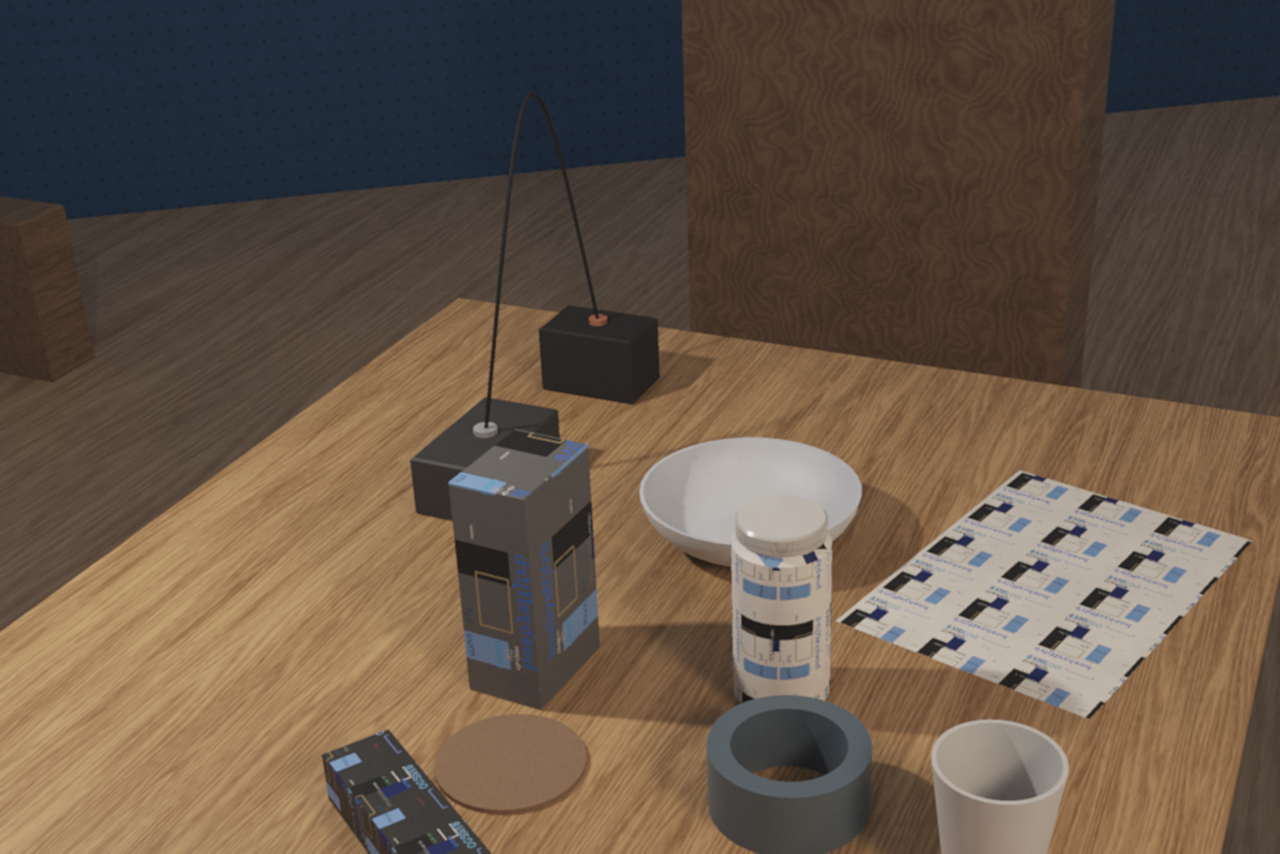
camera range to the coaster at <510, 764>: 1.1 m.
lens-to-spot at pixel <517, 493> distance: 1.1 m.
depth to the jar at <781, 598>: 1.1 m.
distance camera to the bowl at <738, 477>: 1.5 m.
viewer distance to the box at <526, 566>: 1.1 m.
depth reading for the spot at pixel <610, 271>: 3.6 m.
